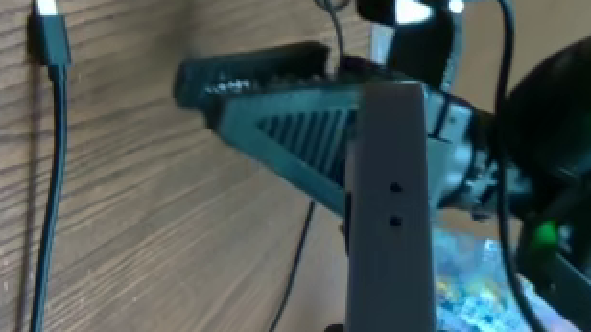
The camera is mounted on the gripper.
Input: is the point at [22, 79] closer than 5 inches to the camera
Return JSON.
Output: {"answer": false}
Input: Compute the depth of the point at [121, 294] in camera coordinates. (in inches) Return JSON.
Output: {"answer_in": 13.8}
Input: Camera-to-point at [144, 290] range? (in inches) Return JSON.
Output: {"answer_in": 14.6}
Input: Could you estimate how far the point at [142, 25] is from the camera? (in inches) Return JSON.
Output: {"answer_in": 12.8}
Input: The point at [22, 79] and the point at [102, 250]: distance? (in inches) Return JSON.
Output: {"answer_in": 4.0}
